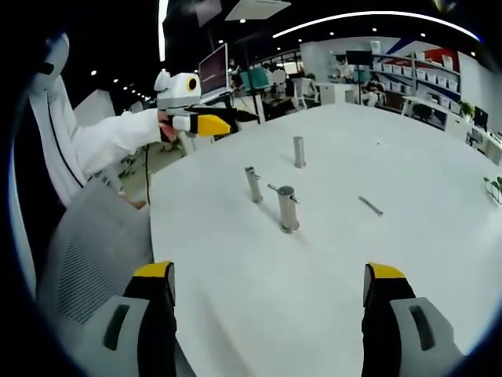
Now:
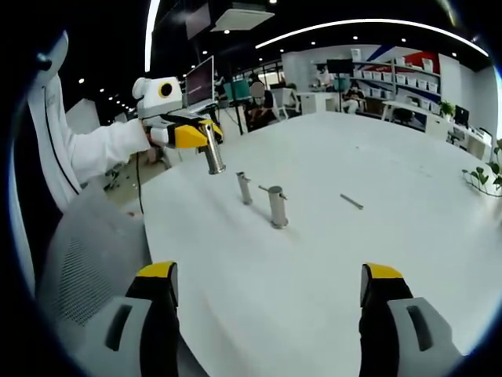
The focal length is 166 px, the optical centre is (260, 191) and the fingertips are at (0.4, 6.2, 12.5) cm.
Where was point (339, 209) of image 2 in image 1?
[356, 213]
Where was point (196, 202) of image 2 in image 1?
[204, 196]
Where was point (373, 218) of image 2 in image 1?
[391, 227]
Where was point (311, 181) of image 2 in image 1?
[328, 180]
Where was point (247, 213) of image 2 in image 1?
[256, 212]
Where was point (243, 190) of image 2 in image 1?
[252, 187]
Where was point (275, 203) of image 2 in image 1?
[285, 206]
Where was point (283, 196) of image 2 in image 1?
[294, 199]
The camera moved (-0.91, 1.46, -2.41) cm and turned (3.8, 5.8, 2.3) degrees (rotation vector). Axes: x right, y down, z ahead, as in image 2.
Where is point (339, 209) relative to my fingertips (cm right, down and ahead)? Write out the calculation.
Same point in image 1: (356, 213)
Lens distortion: too large to triangulate
Estimated depth ≈ 25.5 cm
Right of the camera ≈ 13.2 cm
Down from the camera ≈ 2.9 cm
From the fingertips = (right, down, depth) − fingertips = (13.2, 2.9, 25.5) − (0.4, 6.2, 12.5) = (12.8, -3.3, 13.0) cm
Between the fingers? no
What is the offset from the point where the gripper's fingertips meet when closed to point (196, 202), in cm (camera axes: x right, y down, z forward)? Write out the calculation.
Same point in image 1: (204, 196)
Lens distortion: too large to triangulate
Estimated depth ≈ 34.4 cm
Right of the camera ≈ -14.1 cm
Down from the camera ≈ 2.3 cm
From the fingertips = (right, down, depth) − fingertips = (-14.1, 2.3, 34.4) − (0.4, 6.2, 12.5) = (-14.5, -3.9, 21.9) cm
Between the fingers? no
